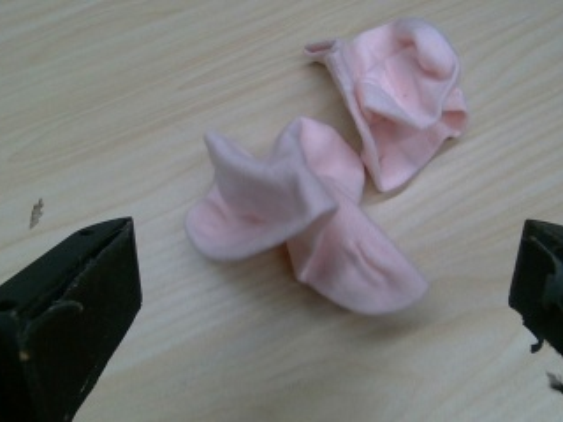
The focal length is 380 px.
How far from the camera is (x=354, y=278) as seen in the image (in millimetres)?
150

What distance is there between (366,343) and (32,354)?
0.130 m

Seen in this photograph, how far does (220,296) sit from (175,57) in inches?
5.79

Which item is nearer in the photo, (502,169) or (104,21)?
(502,169)

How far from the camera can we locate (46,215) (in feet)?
0.628

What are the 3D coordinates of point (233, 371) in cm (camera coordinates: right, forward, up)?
(-2.0, 15.8, -6.7)

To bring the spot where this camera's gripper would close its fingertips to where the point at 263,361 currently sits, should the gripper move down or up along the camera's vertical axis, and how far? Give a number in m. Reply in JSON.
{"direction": "down", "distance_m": 0.056}

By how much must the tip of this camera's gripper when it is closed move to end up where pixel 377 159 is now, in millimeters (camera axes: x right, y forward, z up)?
(31, 61, 30)

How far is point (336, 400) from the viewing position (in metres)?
0.152

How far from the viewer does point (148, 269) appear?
17.7 centimetres

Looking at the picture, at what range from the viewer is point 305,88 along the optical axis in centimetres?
21.3

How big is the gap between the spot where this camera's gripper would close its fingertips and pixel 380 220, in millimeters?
76

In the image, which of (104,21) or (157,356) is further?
(104,21)

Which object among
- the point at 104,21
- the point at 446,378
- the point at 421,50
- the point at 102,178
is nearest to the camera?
the point at 446,378

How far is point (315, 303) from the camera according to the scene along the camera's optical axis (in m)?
0.167

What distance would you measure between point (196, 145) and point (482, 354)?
0.545 ft

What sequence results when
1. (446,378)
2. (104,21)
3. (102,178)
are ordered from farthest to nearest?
(104,21) > (102,178) > (446,378)

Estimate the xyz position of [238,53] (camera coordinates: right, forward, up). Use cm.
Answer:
(-2.5, 22.6, 9.4)

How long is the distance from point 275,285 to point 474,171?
4.44 inches

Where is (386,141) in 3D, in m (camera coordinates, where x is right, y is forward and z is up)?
(0.052, 0.186, 0.034)

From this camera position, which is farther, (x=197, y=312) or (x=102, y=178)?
(x=102, y=178)

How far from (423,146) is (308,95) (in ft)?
0.223

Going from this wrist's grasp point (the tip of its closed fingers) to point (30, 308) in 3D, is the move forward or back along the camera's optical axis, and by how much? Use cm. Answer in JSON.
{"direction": "back", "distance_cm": 5.4}

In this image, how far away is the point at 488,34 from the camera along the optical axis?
220mm

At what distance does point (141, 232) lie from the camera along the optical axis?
7.28 inches

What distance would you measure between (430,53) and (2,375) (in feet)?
0.610

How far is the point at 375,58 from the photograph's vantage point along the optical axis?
0.205 meters
